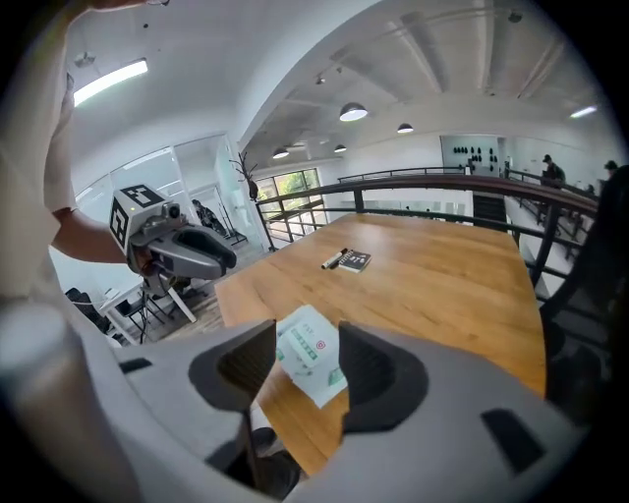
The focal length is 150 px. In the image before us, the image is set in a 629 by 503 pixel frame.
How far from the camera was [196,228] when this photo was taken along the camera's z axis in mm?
200

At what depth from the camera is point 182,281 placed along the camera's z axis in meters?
1.682

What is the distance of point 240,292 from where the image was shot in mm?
520

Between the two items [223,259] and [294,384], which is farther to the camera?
[294,384]

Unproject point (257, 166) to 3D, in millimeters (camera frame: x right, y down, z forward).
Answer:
(-1747, -2909, 4647)

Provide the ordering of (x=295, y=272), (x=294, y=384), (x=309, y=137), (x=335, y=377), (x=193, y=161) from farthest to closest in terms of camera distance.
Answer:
(x=309, y=137), (x=193, y=161), (x=295, y=272), (x=294, y=384), (x=335, y=377)

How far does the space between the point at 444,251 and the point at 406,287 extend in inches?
9.96

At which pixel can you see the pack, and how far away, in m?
(310, 363), 0.219 m

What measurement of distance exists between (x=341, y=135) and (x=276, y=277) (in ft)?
22.670

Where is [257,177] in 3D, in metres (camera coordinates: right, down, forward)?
(-1.896, -2.745, 5.146)

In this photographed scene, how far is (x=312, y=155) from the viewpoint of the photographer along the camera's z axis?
5.051 m

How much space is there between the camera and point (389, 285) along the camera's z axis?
37.4cm

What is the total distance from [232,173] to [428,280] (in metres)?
3.035

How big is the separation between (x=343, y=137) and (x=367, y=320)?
7.136 meters

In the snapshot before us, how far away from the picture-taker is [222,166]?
2543mm

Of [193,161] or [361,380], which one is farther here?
[193,161]

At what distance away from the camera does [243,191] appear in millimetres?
2356

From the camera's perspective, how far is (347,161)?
6039 mm
